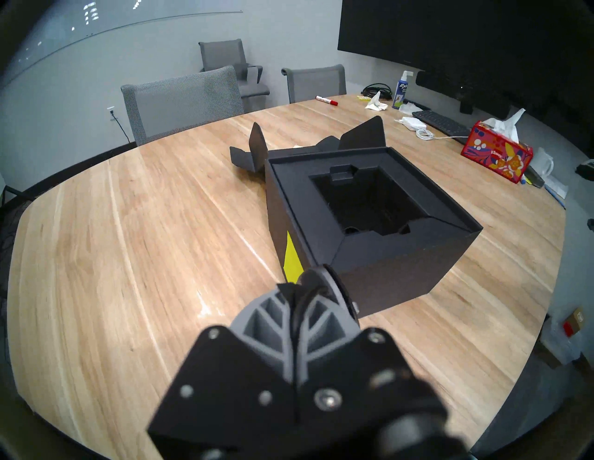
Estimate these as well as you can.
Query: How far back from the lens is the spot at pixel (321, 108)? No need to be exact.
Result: Its depth is about 100 centimetres.
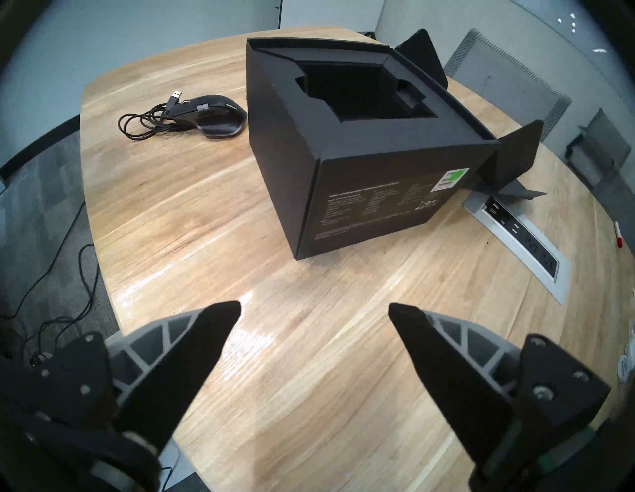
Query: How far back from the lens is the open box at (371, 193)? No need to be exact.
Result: Its depth is about 21 centimetres.
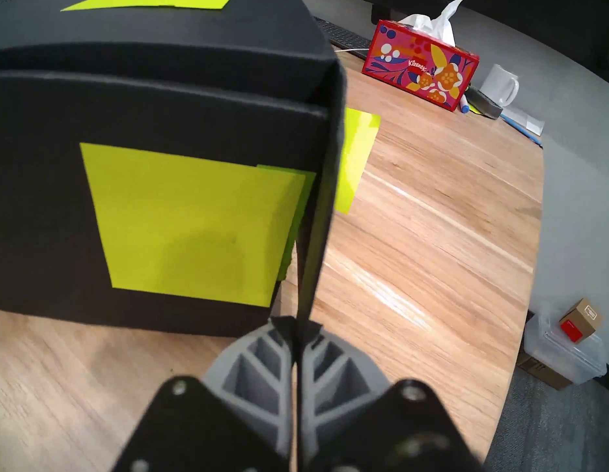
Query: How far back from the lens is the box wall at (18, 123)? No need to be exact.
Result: Its depth is about 9 centimetres.
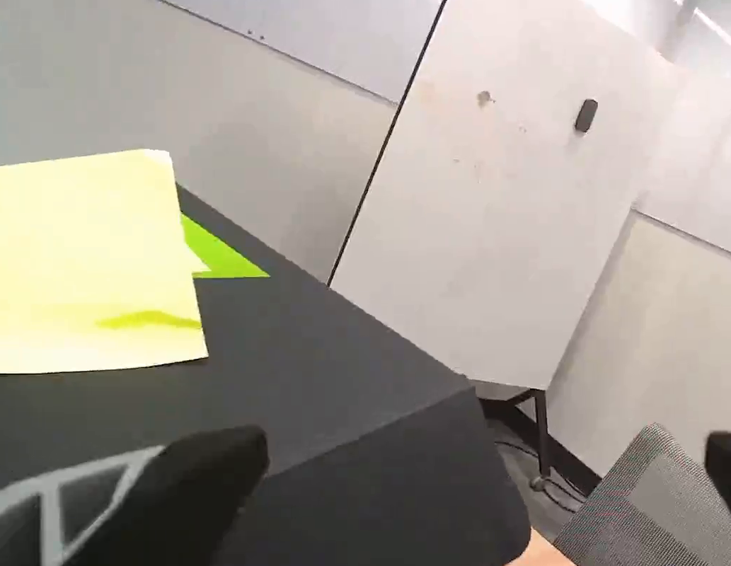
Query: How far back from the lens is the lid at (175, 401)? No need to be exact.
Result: Its depth is about 19 centimetres.
